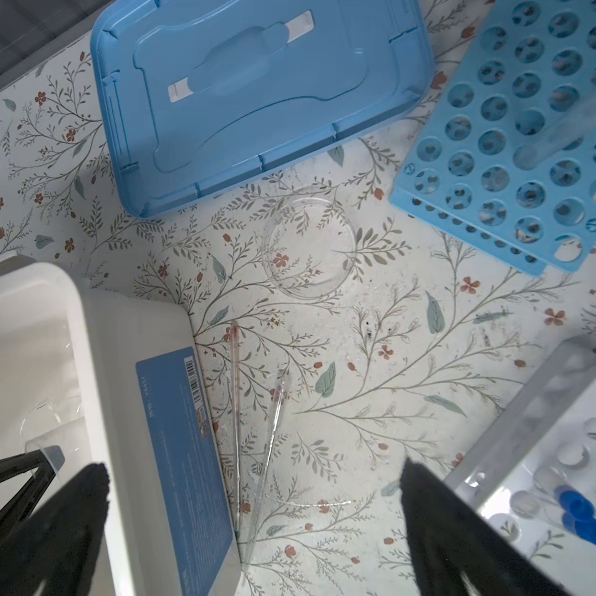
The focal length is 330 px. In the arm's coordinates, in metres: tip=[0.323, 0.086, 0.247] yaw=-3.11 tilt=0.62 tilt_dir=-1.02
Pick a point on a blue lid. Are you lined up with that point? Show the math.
Blue lid: pixel (233, 85)
Spot straight below the gripper: (334, 363)
Offset right in the picture ~ -0.097 m
Offset up in the picture ~ 0.268 m
Picture right, in the arm's axes = (cos(yaw), sin(yaw)) = (cos(-3.11), sin(-3.11)) = (-1.000, -0.032)
Picture up, in the arm's axes = (-sin(yaw), cos(yaw)) = (0.032, -1.000)
Move = offset right * picture right + offset up * picture up = -0.097 * (-1.000, -0.032) + 0.268 * (0.032, -1.000) = (0.106, -0.265) m
Target = tip + move = (0.323, 0.086) + (0.106, -0.265) = (0.429, -0.179) m
Length of the move = sqrt(0.106**2 + (-0.265)**2) = 0.285 m
Lined up (within 0.02 m)? 0.285 >= 0.02, so no
